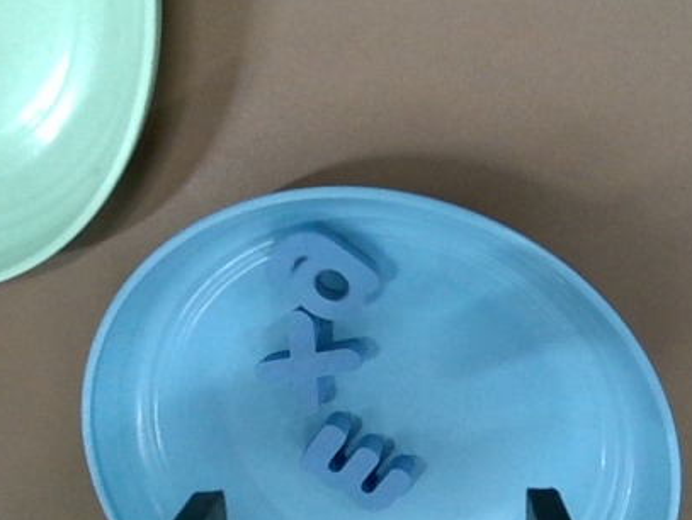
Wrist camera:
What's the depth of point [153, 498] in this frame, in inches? The camera sees point [153, 498] at a depth of 10.0 inches.
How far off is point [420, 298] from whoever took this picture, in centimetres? In camera coordinates, point [420, 298] has a depth of 21.0 centimetres.
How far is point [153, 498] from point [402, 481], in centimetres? The actual distance between point [153, 498] and point [402, 481] is close to 9.6 centimetres.
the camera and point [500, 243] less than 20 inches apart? yes
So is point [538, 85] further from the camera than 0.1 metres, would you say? yes
